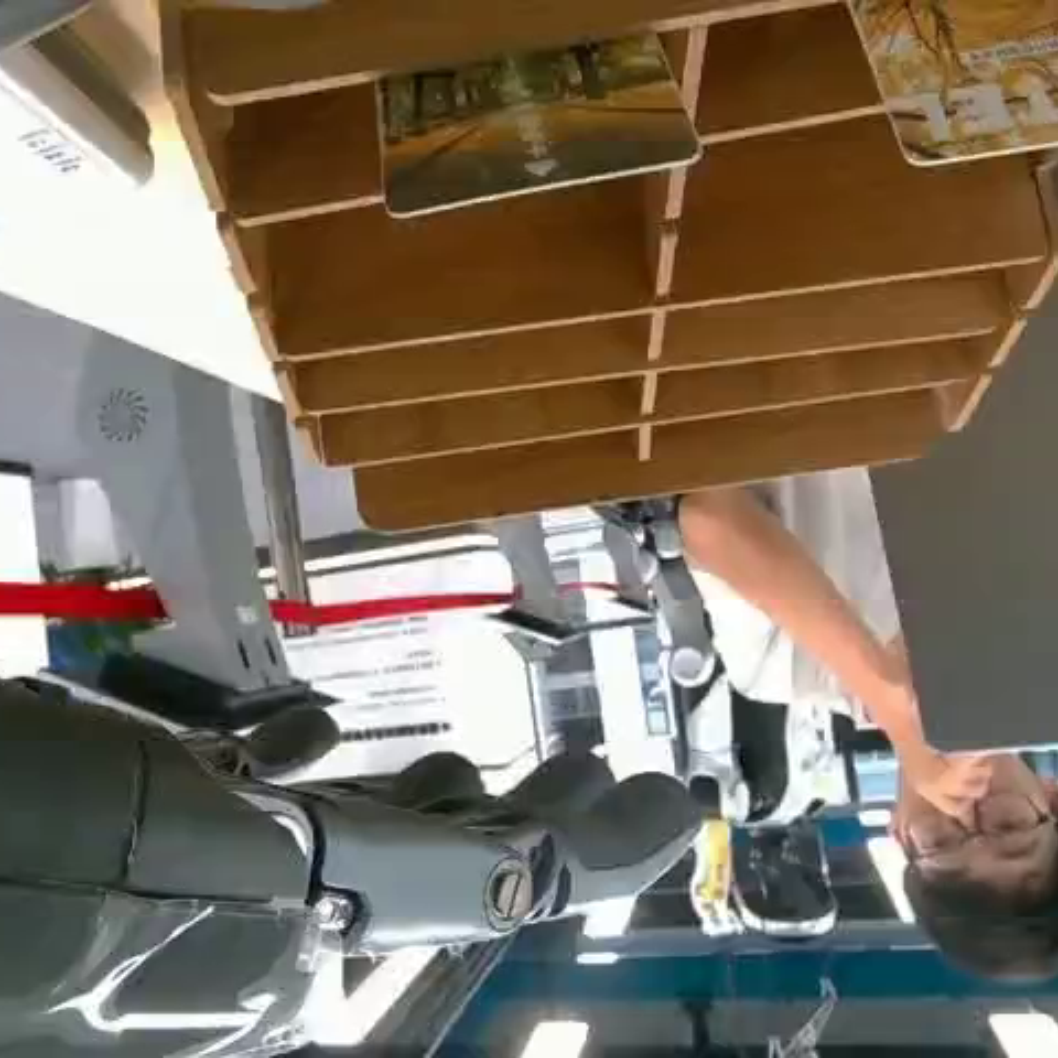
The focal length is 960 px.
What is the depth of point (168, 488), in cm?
151.1
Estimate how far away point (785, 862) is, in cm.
217.3
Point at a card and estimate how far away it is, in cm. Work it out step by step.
Location: (519, 122)
Edges: (381, 149), (679, 97)
Size in the image = sqrt((679 - 381)^2 + (149 - 97)^2) = 303 px
True size ≈ 5.3 cm
Depth = focal length * true size / size in the image = 960 * 5.3 / 303 = 16.8 cm
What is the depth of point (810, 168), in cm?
24.6
